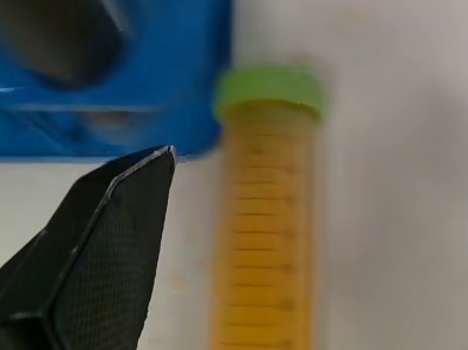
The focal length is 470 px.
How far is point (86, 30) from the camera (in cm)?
10.7
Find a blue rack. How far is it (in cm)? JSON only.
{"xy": [23, 125], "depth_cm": 14.8}
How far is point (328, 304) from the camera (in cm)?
14.3
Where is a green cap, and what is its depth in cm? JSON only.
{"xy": [278, 83], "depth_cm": 14.0}
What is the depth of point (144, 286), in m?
0.080
